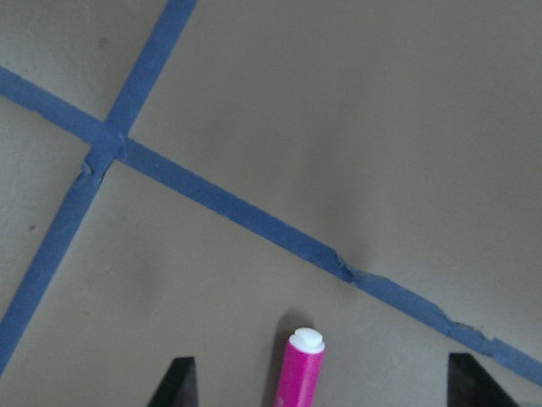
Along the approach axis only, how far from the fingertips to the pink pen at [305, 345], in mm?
17 mm
